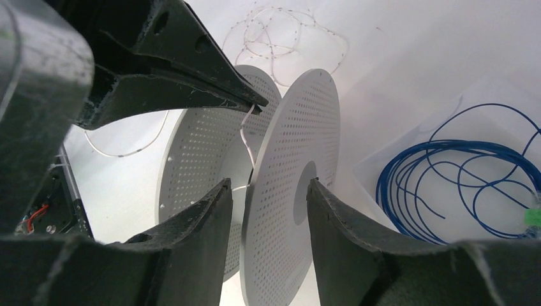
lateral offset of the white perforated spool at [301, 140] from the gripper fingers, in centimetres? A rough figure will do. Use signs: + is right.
2
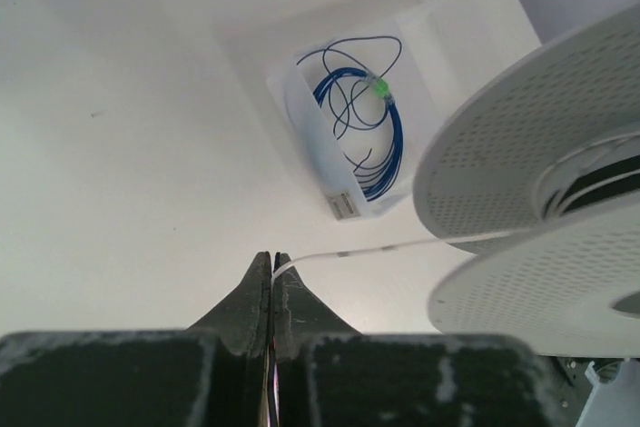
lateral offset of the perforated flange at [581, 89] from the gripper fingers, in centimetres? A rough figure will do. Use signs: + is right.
11
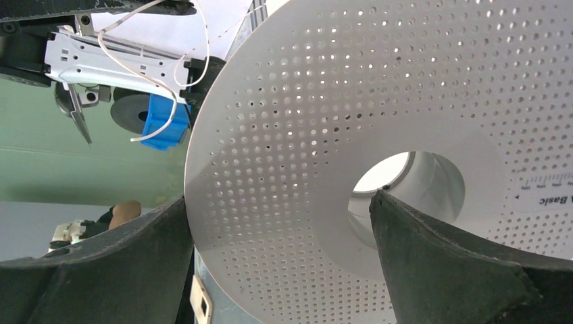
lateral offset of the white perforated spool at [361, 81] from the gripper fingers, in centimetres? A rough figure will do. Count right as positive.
3
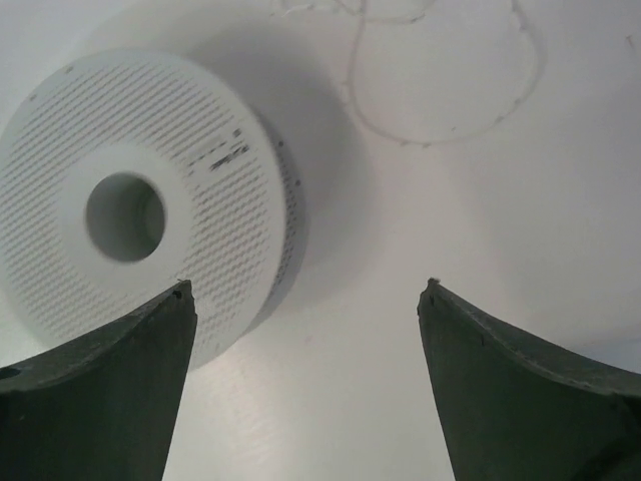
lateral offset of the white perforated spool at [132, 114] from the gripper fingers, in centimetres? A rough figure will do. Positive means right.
-10
